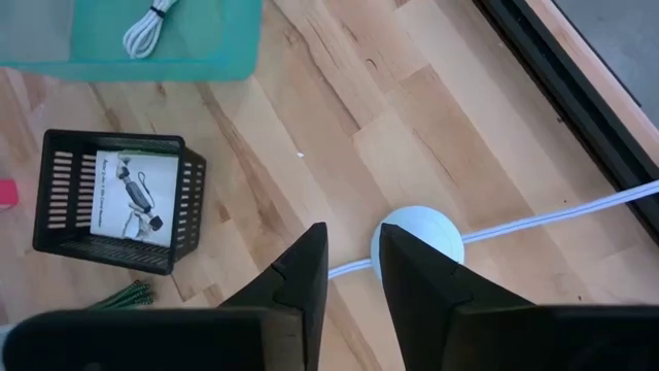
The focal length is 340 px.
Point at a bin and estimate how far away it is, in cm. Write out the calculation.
Position in the image: (63, 238)
Endpoints: (39, 191), (200, 208)
Span in the image = √((200 − 39)² + (208 − 191)²) = 162 px
Actual span ≈ 15.2 cm
Distance = focal length × actual span ÷ span in the image = 340 × 15.2 ÷ 162 = 31.9 cm
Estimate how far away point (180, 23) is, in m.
0.336
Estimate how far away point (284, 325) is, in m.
0.043
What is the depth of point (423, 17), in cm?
27.3
